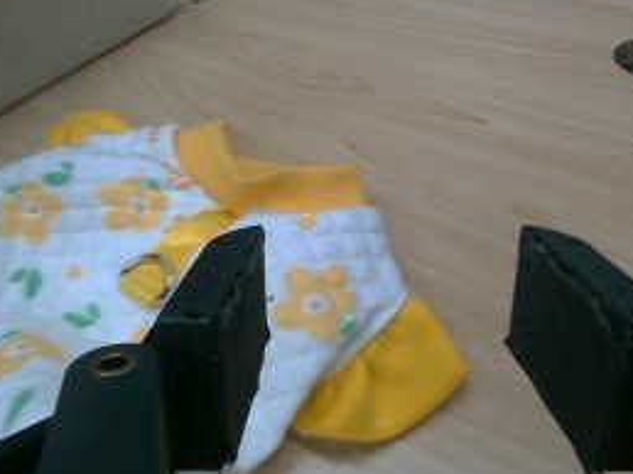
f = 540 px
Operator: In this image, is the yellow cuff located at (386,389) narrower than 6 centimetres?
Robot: Yes
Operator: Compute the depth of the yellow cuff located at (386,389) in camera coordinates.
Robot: 17.9 centimetres
